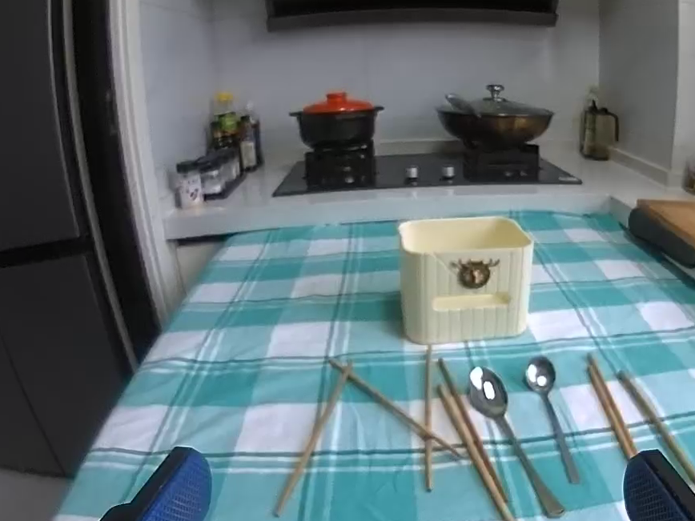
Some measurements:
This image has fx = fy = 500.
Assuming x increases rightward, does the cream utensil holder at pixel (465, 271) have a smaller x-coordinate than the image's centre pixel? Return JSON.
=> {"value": "no"}
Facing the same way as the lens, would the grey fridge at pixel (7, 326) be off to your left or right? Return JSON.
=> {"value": "left"}
